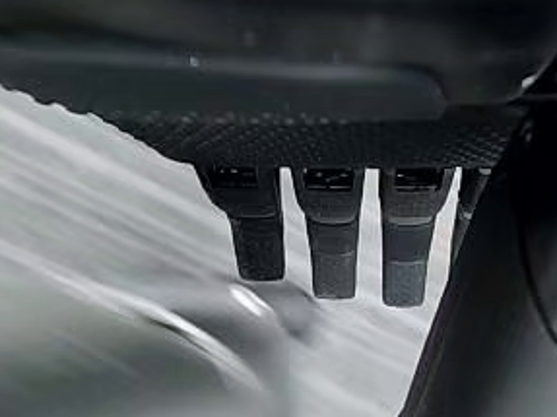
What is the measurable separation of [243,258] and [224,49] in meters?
0.111

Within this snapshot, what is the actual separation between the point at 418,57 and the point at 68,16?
3.2cm

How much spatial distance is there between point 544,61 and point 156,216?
0.548 meters

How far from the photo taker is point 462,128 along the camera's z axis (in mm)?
76

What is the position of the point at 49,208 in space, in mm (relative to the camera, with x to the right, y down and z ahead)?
(-207, 4, 596)

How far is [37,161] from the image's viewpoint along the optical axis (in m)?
0.598

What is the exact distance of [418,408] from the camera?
7.5 cm

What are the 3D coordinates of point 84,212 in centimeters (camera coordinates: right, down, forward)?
(-17.6, 0.7, 59.3)

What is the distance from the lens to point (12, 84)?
0.226 ft

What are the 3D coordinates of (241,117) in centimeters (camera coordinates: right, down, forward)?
(-0.4, -1.0, 7.2)

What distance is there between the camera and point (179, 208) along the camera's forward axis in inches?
23.02

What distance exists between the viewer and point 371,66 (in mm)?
59

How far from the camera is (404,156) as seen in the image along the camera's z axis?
87 millimetres

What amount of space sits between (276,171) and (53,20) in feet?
0.233

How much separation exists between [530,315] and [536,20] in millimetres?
26

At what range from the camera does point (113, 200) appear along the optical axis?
1.937 ft

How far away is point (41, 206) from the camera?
596 millimetres
